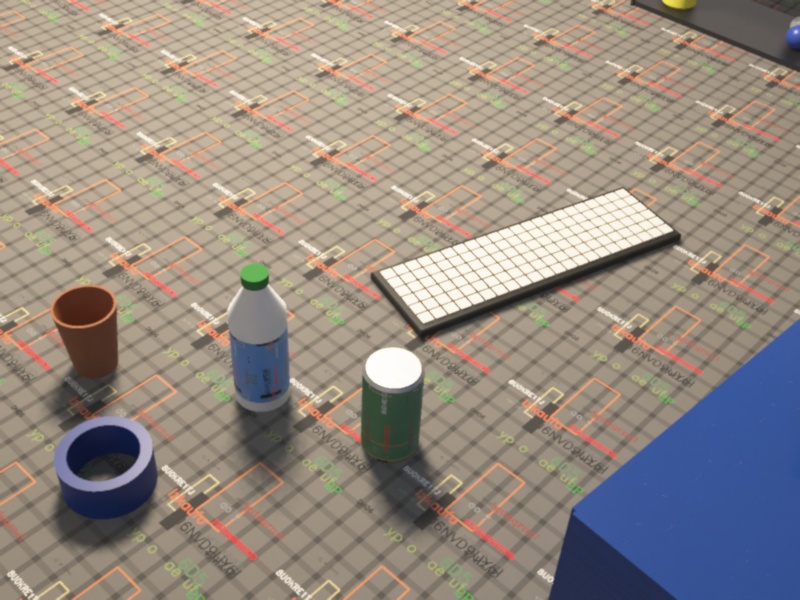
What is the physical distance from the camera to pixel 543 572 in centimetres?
103.1

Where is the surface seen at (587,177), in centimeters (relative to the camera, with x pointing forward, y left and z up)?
(155.6, -28.8, 18.8)

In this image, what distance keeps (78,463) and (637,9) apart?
1425 millimetres

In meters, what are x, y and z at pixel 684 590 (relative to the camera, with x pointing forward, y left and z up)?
(0.628, -0.177, -0.180)

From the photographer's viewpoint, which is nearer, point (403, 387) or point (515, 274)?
point (403, 387)

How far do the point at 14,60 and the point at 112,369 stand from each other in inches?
31.35

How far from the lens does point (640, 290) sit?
53.69 inches

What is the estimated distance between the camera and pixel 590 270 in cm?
137.6

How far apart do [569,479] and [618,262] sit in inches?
15.43

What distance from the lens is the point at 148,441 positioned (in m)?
1.074

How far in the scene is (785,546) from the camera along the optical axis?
65.5cm

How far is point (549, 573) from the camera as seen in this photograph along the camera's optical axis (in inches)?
40.55

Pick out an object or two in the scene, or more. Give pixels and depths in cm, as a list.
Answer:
- cup [92, 340]: 115.1 cm
- bottle [259, 342]: 110.0 cm

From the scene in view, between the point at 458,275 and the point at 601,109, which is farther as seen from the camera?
the point at 601,109

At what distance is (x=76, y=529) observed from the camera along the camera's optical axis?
41.14 inches

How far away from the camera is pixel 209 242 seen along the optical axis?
1400 millimetres

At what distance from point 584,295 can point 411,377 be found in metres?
0.386

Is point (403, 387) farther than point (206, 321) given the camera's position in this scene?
No
